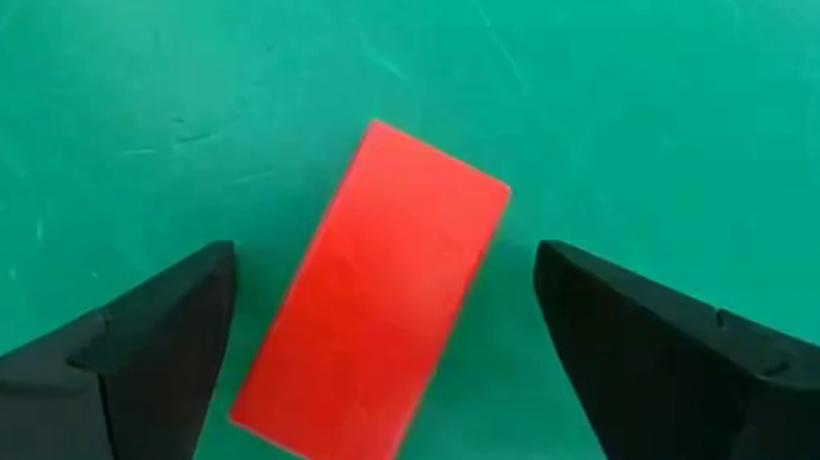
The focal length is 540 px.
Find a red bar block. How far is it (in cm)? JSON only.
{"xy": [379, 290], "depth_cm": 9.2}
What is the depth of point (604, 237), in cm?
10.6
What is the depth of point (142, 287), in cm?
8.1
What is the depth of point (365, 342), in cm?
9.1
